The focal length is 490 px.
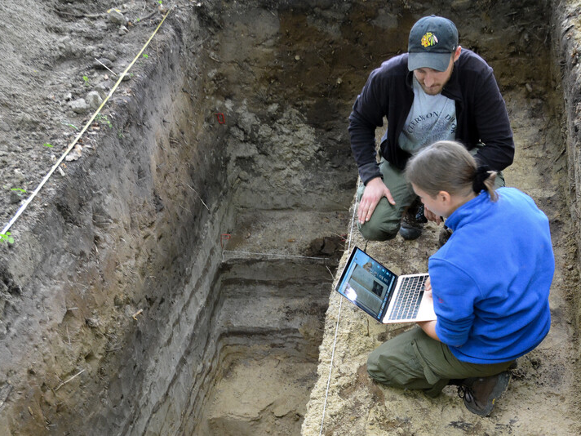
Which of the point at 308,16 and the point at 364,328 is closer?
the point at 364,328

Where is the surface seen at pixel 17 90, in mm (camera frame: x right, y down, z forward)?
(-1742, -815, 3110)

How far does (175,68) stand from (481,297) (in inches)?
118

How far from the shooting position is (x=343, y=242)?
14.9 ft

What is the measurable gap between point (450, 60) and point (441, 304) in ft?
3.66

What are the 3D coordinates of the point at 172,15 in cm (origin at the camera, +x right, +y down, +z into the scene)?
(-94, -162, 388)

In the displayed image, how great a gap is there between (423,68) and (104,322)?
222 cm

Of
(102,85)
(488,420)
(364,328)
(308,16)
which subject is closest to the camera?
(488,420)

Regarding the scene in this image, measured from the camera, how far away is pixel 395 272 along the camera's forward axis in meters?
2.86

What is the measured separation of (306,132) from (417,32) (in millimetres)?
2506

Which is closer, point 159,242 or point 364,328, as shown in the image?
point 364,328

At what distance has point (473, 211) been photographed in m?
1.74

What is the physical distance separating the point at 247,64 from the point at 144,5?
978 millimetres

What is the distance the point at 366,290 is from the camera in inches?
98.1

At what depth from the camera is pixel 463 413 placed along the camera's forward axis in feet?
7.42

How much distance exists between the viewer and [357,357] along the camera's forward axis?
2518 millimetres

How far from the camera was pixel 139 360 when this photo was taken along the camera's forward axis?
124 inches

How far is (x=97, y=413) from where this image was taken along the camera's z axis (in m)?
2.73

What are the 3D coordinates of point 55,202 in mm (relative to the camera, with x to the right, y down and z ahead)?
(-1213, -78, 2520)

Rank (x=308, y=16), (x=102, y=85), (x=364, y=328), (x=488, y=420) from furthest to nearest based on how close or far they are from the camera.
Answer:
(x=308, y=16)
(x=102, y=85)
(x=364, y=328)
(x=488, y=420)

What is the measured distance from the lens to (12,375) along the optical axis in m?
2.18

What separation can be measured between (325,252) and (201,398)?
166 centimetres
